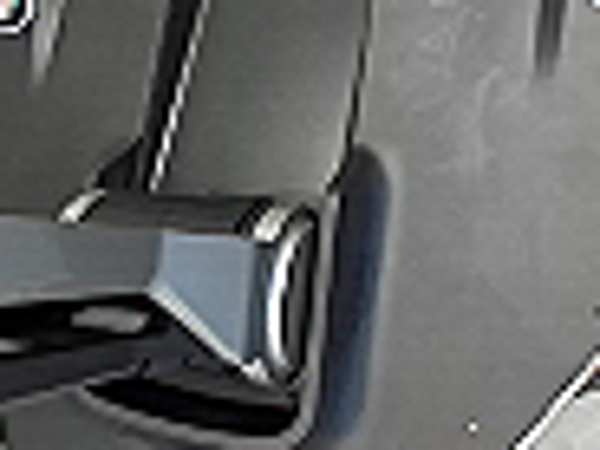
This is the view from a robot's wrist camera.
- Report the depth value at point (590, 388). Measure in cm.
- 41.2 cm
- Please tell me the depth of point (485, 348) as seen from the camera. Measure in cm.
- 37.7 cm
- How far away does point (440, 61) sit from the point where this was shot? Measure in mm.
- 426 mm
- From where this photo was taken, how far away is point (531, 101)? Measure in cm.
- 40.0 cm
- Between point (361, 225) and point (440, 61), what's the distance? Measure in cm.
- 13.4 cm
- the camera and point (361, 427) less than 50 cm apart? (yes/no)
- yes
